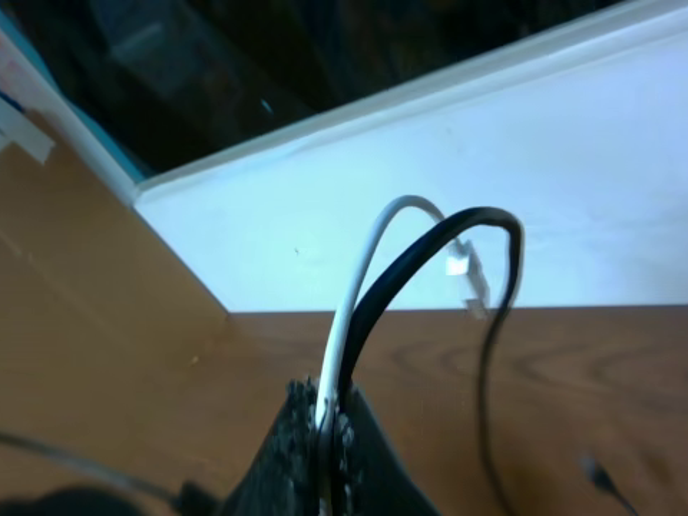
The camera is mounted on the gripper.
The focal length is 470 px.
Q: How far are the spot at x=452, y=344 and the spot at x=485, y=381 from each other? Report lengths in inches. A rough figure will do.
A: about 4 in
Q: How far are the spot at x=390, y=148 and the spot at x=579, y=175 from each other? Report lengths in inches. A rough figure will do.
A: about 9 in
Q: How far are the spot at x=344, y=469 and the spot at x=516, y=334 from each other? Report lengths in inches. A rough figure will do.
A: about 27 in
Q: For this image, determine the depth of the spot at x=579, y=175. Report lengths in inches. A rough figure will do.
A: about 21 in
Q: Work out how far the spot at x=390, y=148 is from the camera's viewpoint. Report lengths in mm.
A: about 614 mm
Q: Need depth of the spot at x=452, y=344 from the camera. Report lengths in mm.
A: about 740 mm
